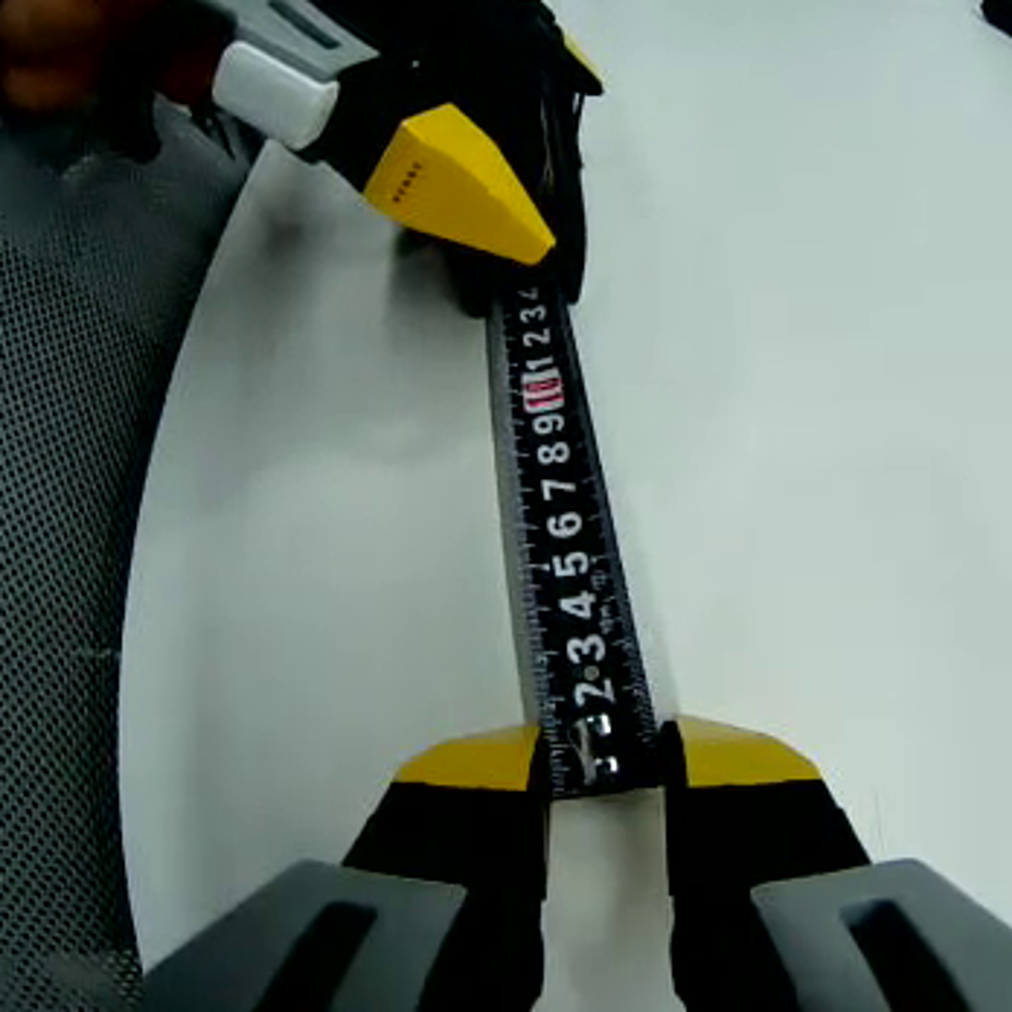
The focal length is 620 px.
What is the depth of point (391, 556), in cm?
15.3
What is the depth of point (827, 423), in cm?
16.6
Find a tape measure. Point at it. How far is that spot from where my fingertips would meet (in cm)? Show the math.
Where the fingertips would meet: pixel (606, 717), depth ≈ 12.5 cm
Tape measure: pixel (574, 620), depth ≈ 12.8 cm
Ahead = object depth - fingertip depth = 12.8 - 12.5 = 0.3 cm
Right of the fingertips ≈ -0.7 cm
Down from the fingertips ≈ -2.2 cm
Distance = √(ahead² + right² + down²) = √(0.3² + (-0.7)² + (-2.2)²) = 2.3 cm
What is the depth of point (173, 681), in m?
0.135
